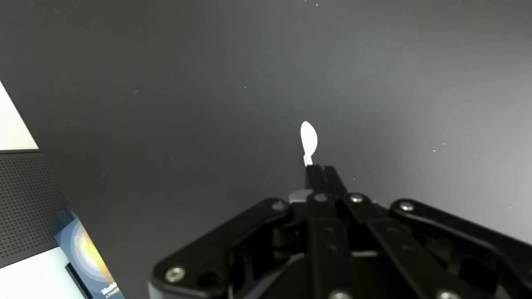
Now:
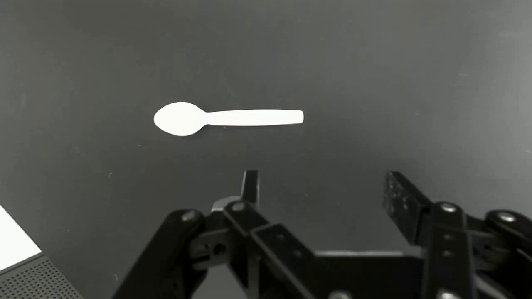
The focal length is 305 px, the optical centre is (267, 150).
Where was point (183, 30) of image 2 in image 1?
[242, 13]
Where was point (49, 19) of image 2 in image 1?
out of view
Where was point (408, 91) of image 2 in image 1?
[368, 104]
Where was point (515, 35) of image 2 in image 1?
[428, 93]
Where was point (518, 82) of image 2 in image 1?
[422, 118]
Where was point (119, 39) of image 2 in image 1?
out of view
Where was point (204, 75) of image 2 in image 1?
[245, 48]
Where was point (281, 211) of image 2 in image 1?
[264, 155]
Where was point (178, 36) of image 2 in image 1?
[237, 16]
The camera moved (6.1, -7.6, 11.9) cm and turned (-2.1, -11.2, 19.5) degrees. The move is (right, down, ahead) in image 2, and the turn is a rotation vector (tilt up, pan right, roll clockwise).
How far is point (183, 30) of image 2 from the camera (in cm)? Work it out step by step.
Match in image 1: (242, 13)
Lens distortion: small
Corrected for the turn = (242, 13) rotated by (2.1, 11.2, -19.5) degrees = (254, 8)
Disparity in x = 254 - 183 = 71 px
Pixels from centre = 254 - 267 = -13 px
Depth = (focal length * move right - pixels from centre * move ahead) / disparity = (305 * 6.1 - (-13) * 11.9) / 71 = (1860.5 - (-154.7)) / 71 = 2015.2 / 71 = 28.4 cm
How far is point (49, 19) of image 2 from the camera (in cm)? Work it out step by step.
Match in image 1: out of view, so can't triangulate
Depth ~ 35.1 cm
